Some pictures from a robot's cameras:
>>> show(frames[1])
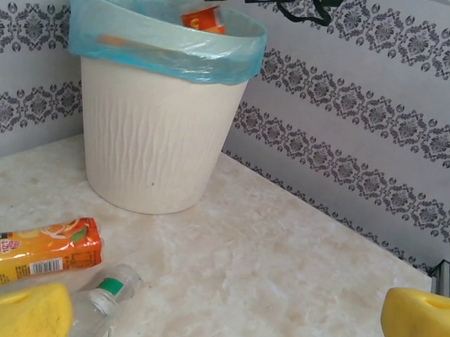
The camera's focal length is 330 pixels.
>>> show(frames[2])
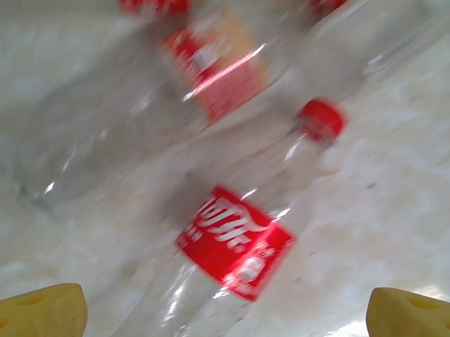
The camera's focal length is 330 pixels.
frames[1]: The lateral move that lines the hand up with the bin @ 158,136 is 9 cm left.
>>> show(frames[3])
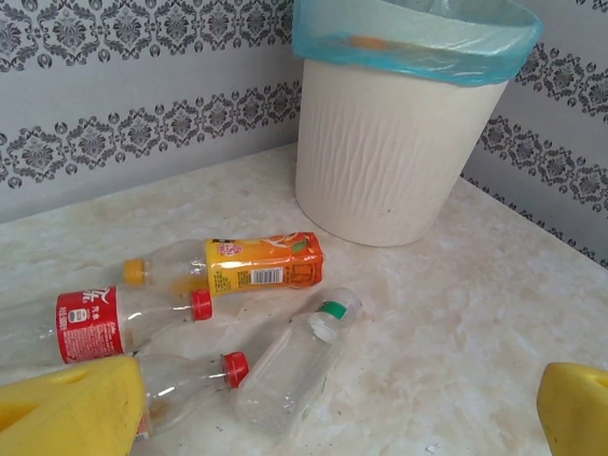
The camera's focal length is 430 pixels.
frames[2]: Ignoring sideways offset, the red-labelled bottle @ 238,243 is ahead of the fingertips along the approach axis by 8 cm.
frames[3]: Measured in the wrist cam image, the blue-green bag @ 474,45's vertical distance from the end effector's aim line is 5 cm up.
